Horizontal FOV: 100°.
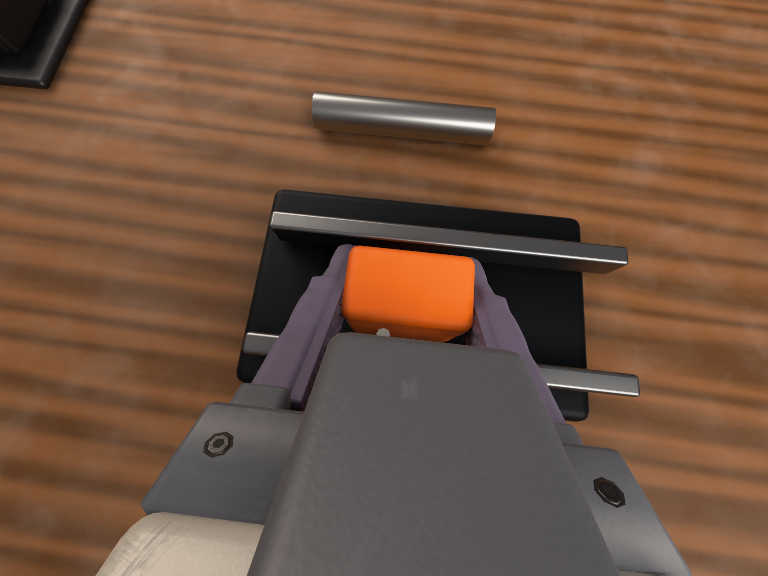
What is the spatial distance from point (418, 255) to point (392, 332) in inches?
1.53

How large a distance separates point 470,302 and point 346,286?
4.7cm

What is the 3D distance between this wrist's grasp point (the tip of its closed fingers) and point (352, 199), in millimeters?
52

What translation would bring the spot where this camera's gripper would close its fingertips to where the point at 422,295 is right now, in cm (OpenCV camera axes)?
(0.2, 1.5, -4.9)

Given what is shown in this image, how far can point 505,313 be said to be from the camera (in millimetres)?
119

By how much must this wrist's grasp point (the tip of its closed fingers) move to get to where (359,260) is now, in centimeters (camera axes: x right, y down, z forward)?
(-2.1, 0.1, -4.6)

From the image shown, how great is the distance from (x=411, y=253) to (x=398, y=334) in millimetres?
42

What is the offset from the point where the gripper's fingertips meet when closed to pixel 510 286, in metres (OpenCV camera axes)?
(0.056, 0.011, 0.004)

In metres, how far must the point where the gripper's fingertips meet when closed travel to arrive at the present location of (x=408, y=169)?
0.107

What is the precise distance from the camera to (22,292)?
0.216 metres

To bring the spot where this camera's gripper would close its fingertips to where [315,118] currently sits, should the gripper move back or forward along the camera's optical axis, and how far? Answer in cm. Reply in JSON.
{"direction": "forward", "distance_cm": 6.3}

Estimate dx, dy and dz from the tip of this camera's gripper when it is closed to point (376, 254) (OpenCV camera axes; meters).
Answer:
(-0.015, -0.001, -0.045)

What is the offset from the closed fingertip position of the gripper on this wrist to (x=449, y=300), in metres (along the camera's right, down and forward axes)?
(0.012, 0.016, -0.050)

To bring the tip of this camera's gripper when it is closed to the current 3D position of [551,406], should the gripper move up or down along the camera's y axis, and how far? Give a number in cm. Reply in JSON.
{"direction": "down", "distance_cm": 4.2}

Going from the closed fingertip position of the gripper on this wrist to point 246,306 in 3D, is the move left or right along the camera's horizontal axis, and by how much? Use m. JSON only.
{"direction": "left", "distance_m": 0.104}

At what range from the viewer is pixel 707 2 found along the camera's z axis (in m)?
0.285

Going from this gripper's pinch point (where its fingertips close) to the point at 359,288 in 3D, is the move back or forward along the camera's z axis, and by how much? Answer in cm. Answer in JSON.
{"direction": "back", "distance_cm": 4.9}

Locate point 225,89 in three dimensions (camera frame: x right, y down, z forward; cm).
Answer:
(-12.9, -16.1, 25.9)

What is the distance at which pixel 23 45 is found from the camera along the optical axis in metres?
0.256

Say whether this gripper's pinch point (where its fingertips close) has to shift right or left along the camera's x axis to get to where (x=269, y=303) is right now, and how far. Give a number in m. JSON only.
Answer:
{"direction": "left", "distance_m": 0.072}
